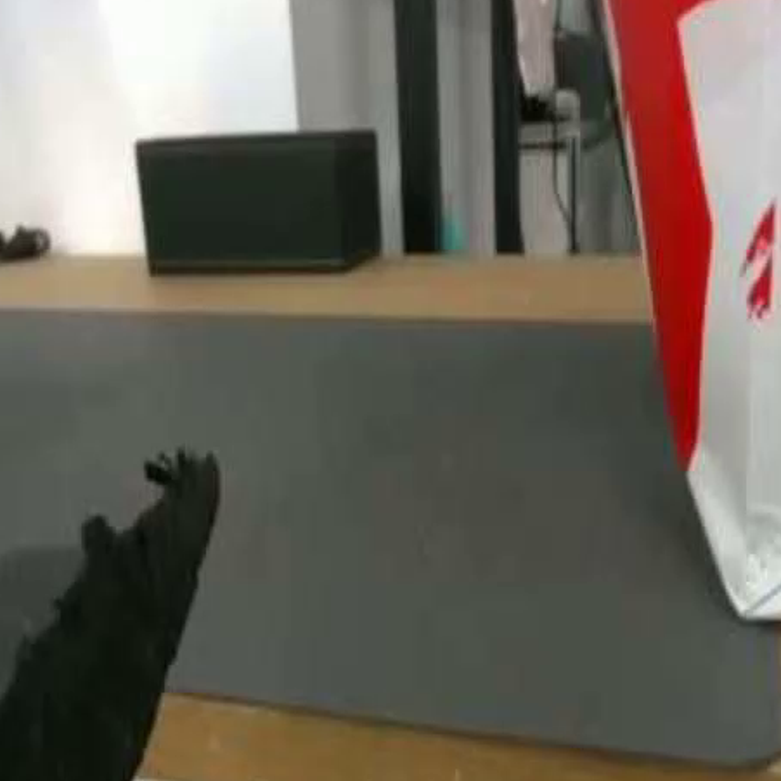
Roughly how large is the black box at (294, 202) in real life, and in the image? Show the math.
True span ≈ 22.4 cm
Endpoints: (142, 208), (378, 199)
Span in the image = √((378 - 142)² + (208 - 199)²) = 236 px
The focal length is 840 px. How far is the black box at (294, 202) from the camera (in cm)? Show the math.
Distance from the camera = focal length × true span / span in the image = 840 × 22.4 / 236 = 79.7 cm
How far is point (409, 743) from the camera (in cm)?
22.7
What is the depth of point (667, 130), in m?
0.238
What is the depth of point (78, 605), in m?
0.093
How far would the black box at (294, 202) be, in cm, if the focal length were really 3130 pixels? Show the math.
Distance from the camera = focal length × true span / span in the image = 3130 × 22.4 / 236 = 297.1 cm
